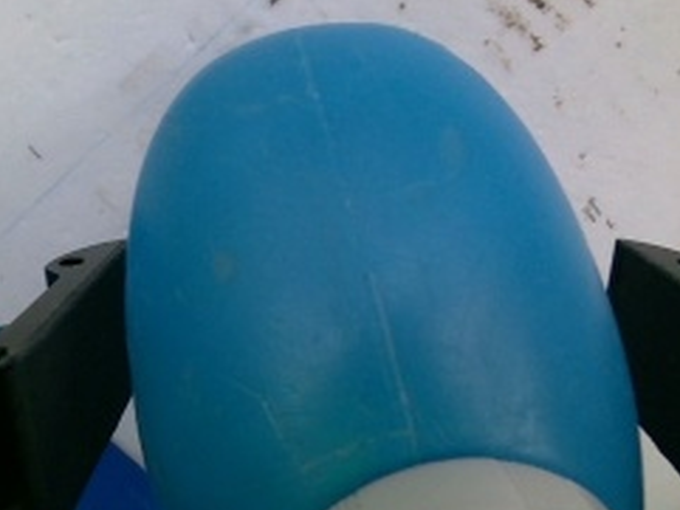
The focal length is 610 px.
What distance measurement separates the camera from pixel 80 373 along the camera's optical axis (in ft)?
0.27

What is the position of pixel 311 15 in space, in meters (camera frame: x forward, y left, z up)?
(0.201, 0.009, 0.079)

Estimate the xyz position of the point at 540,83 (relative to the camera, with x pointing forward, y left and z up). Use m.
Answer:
(0.218, -0.070, 0.061)

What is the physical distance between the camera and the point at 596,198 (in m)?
0.23

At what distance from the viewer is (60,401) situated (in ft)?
0.26

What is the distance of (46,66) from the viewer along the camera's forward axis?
0.19 meters

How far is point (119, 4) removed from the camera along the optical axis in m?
0.19

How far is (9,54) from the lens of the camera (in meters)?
0.19

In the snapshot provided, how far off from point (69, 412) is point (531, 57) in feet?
0.63

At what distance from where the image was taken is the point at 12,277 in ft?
0.69

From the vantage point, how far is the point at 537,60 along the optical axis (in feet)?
0.71

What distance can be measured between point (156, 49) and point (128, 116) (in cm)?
2.4

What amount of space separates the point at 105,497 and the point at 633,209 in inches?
8.62

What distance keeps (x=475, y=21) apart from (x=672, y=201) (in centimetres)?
10.4

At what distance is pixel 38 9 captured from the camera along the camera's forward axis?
18.9 cm

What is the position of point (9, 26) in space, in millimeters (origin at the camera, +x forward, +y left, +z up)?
(189, 105, 73)
